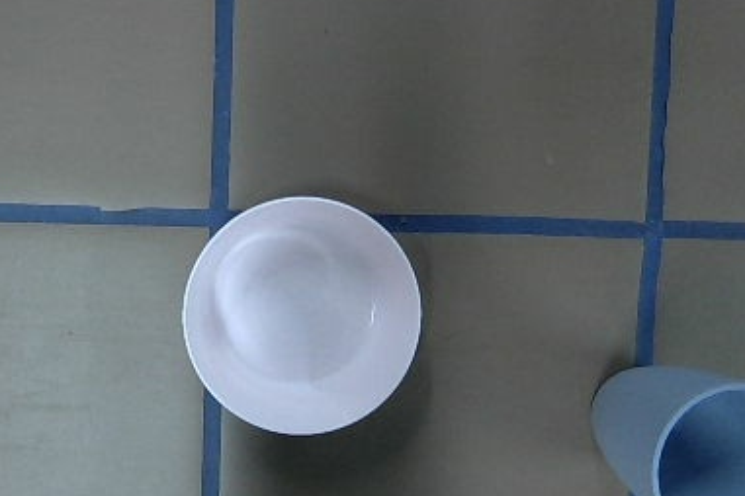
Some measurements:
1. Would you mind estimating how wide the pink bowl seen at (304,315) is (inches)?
Somewhere near 4.9 inches.
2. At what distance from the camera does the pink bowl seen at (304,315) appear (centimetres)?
About 49.5 centimetres.
